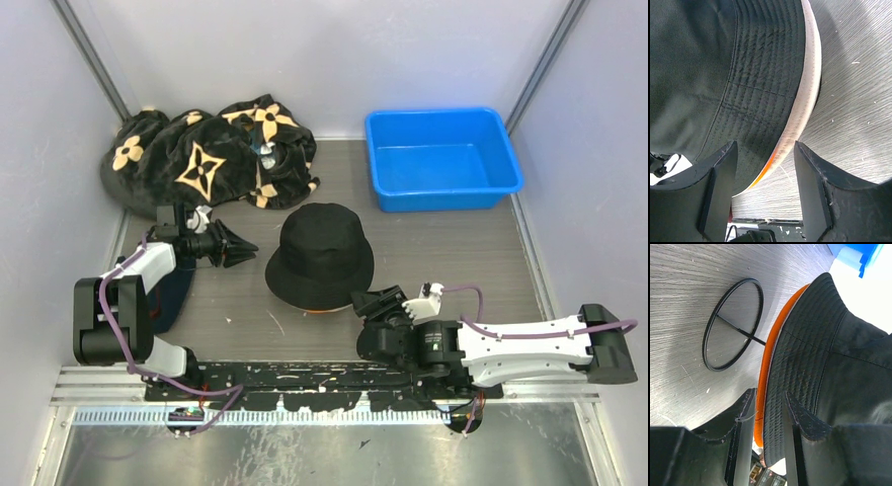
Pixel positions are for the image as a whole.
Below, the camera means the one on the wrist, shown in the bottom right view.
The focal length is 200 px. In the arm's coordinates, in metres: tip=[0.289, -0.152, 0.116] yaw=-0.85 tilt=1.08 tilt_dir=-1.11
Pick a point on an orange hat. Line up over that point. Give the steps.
Orange hat: pixel (762, 394)
Where the gripper would land: (657, 332)
Error right in the image ≈ 0.012 m
Error up in the image ≈ -0.053 m
Image right, in the arm's axes = (cos(yaw), sin(yaw)) = (cos(-0.85), sin(-0.85)) = (0.660, -0.751)
Image up, in the arm's axes = (-sin(yaw), cos(yaw)) = (0.751, 0.660)
Move = error right × image right + error up × image up = 0.012 × (0.660, -0.751) + (-0.053) × (0.751, 0.660) = (-0.032, -0.044) m
Target = tip + move = (0.289, -0.152) + (-0.032, -0.044) = (0.257, -0.196) m
Length of the move = √((-0.032)² + (-0.044)²) = 0.054 m
Lined up before the move (within 0.02 m)? 0.054 ≥ 0.02, so no
